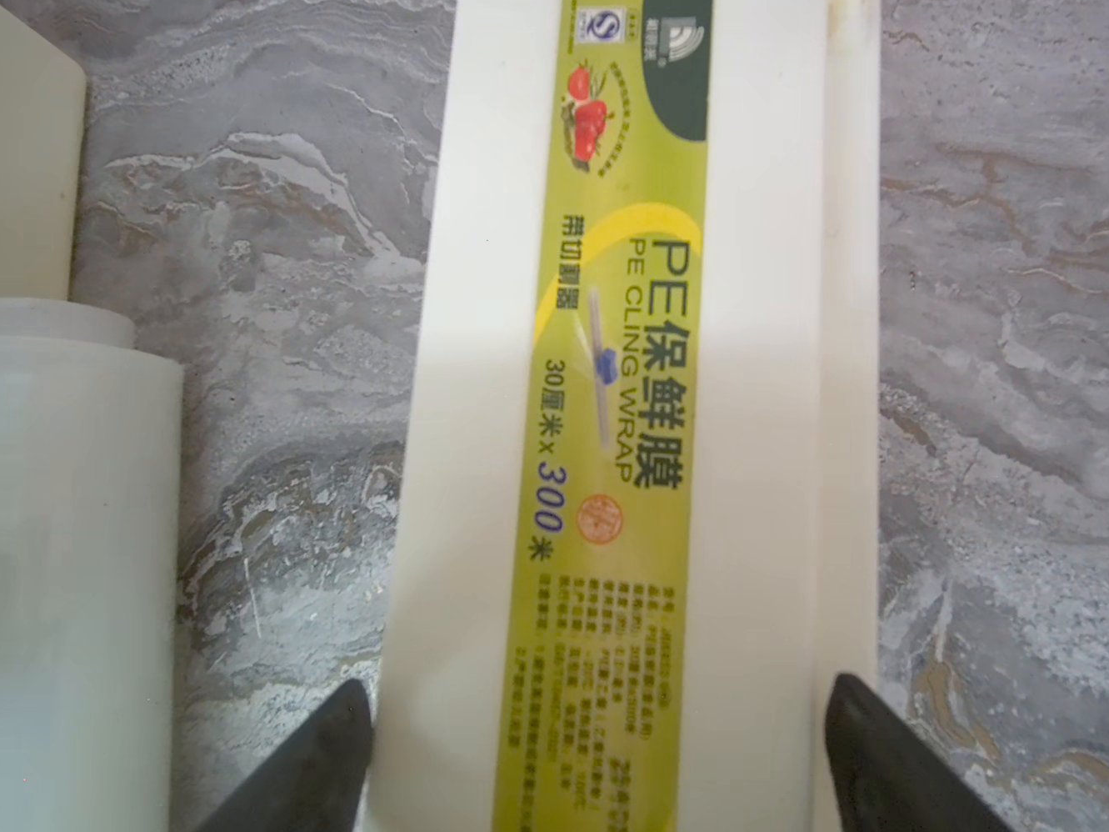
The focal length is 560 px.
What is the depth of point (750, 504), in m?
0.10
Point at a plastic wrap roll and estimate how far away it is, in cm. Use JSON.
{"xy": [6, 744], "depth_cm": 14.1}
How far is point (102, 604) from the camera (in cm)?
16.1
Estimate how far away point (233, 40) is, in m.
0.24
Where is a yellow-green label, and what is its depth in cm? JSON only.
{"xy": [589, 738], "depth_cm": 8.9}
